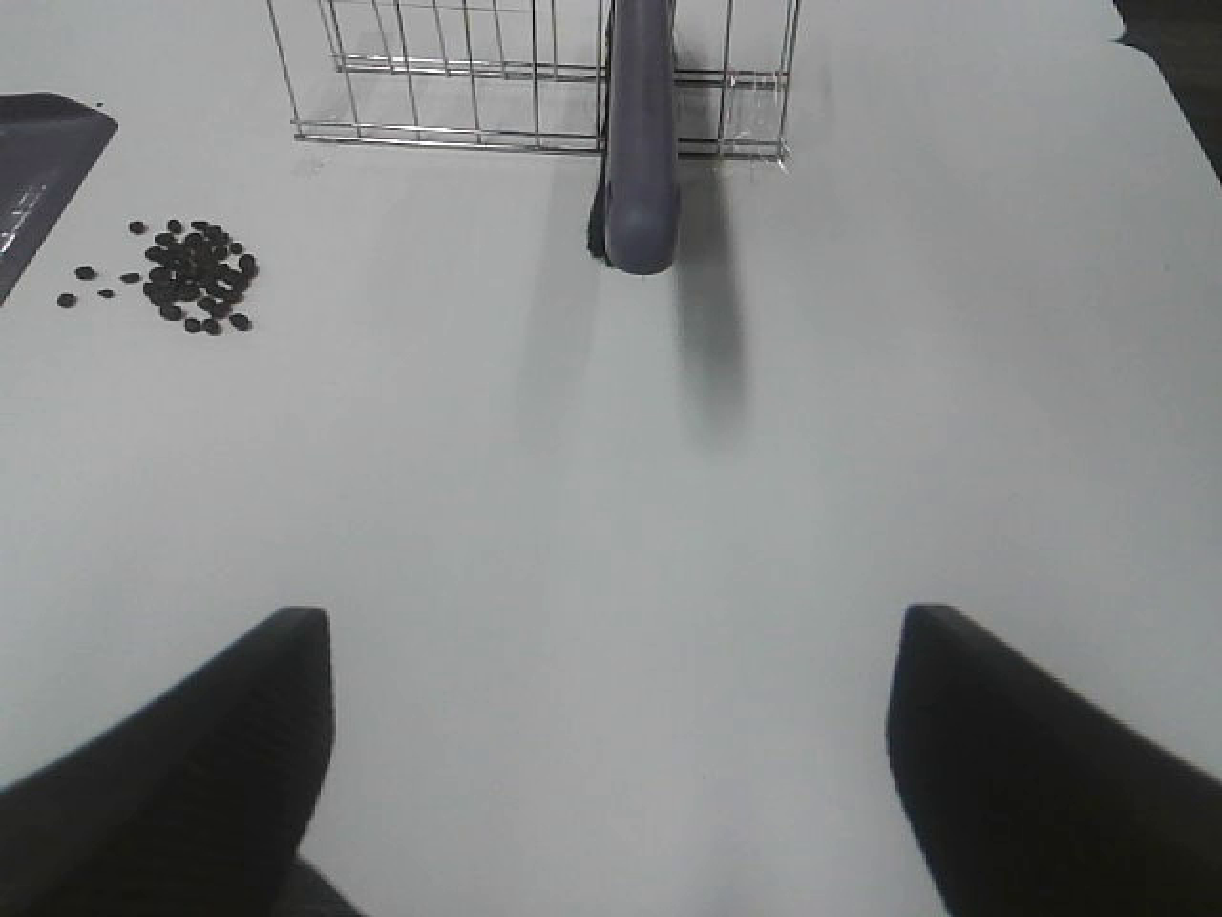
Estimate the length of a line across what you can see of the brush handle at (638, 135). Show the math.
True span ≈ 2.8 cm
Endpoints: (605, 132), (677, 140)
Span in the image = sqrt((677 - 605)^2 + (140 - 132)^2) = 72 px
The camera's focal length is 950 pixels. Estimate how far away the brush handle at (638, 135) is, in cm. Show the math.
Depth = focal length * true span / span in the image = 950 * 2.8 / 72 = 36.9 cm
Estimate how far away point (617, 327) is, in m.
0.488
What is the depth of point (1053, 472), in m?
0.433
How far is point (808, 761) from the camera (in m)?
0.349
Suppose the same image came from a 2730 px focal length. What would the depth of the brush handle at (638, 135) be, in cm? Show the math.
Depth = focal length * true span / span in the image = 2730 * 2.8 / 72 = 106.2 cm
